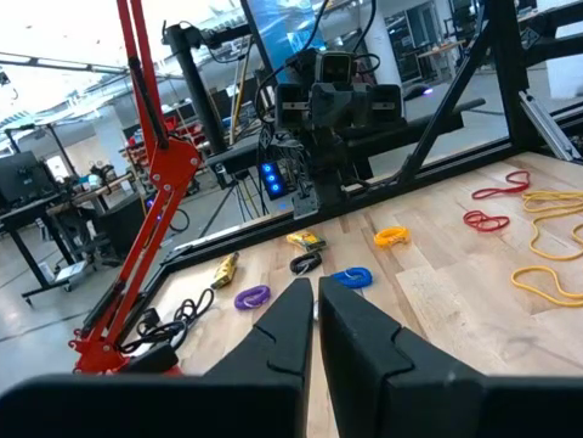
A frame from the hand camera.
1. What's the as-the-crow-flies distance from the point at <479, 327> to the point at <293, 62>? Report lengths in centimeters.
48 cm
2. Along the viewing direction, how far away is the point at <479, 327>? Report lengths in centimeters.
35 cm
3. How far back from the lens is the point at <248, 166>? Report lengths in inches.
48 in
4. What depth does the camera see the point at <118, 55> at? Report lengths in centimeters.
511 cm
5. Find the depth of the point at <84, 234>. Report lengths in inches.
180 in
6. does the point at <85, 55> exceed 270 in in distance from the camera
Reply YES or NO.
NO
